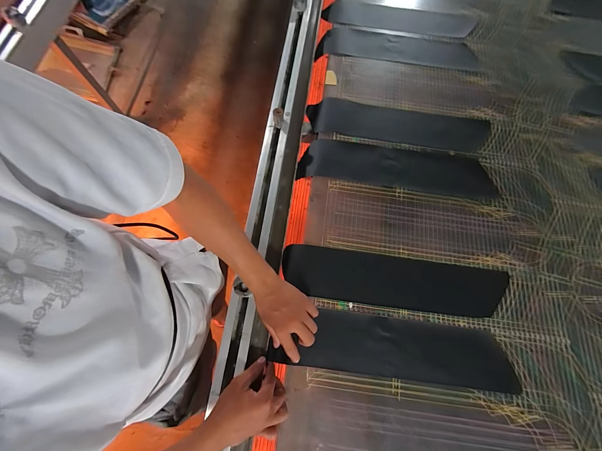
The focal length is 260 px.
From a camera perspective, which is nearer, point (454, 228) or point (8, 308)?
point (8, 308)

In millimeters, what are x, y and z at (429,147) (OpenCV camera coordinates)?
(320, -195, 653)

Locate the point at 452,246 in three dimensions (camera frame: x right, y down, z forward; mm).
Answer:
(330, 45, 574)

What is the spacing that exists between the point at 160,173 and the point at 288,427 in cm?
45.9

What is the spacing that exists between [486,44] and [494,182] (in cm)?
47.0

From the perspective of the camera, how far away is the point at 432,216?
0.592 m

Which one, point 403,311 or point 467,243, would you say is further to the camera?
point 467,243

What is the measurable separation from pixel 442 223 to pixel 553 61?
662 millimetres

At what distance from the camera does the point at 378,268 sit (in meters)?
0.553

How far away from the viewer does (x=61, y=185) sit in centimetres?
19.4

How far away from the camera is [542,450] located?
0.456 metres

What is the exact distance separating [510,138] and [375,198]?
40.4cm

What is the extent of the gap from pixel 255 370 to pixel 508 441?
0.458 metres

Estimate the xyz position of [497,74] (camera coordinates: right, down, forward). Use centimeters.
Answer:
(55.0, -42.2, 73.7)

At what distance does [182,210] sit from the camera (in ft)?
1.223

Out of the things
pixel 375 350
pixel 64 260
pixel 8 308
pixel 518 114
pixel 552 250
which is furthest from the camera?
pixel 518 114

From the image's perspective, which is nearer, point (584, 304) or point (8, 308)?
point (8, 308)

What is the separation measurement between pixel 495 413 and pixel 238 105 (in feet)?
5.670

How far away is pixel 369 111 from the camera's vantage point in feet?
2.183

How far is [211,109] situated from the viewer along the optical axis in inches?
63.63

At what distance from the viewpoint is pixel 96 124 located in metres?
0.217

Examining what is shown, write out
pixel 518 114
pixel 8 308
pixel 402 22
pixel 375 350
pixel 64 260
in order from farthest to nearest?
1. pixel 402 22
2. pixel 518 114
3. pixel 375 350
4. pixel 64 260
5. pixel 8 308

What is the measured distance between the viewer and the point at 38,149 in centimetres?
17.6
